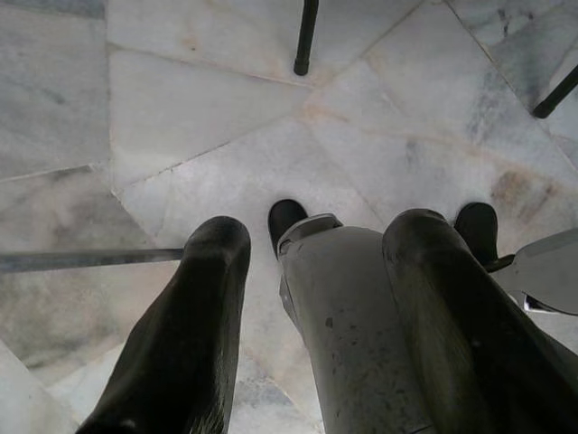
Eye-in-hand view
What's the camera's distance to point column 349, row 64, in inches?
Answer:
22.7
how far between point column 271, row 389 and point column 261, row 185
Answer in inches.
Answer:
13.5
What depth would a depth sensor at the camera report for point column 496, row 187, in inches?
Answer:
23.5
How far from the camera would you say point column 533, row 92 is, in inches?
Answer:
23.2
Give me the depth of point column 45, row 348. Answer in inches.
Answer:
22.8
What distance is point column 271, row 389 from the camera at, in inches?
Answer:
23.8
the depth at point column 547, row 228, in inches?
Answer:
23.8
